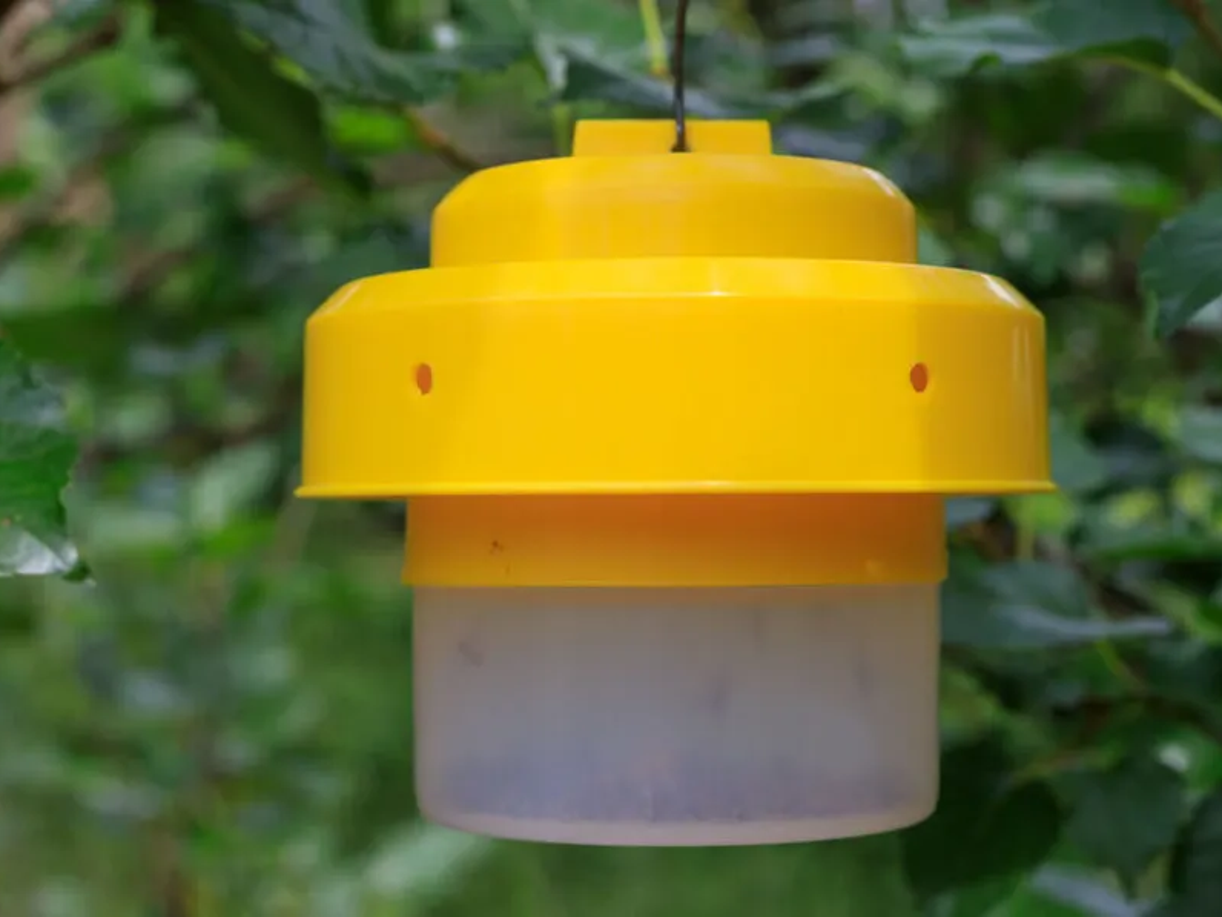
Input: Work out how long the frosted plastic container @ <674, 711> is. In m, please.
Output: 0.118 m
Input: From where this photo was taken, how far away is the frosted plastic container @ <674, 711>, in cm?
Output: 61.6 cm
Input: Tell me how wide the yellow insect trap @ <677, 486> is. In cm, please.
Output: 16.6 cm
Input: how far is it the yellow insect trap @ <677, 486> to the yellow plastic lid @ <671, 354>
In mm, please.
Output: 28 mm
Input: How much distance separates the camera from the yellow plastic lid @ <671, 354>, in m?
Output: 0.578 m
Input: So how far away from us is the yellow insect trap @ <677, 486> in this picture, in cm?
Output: 57.4 cm
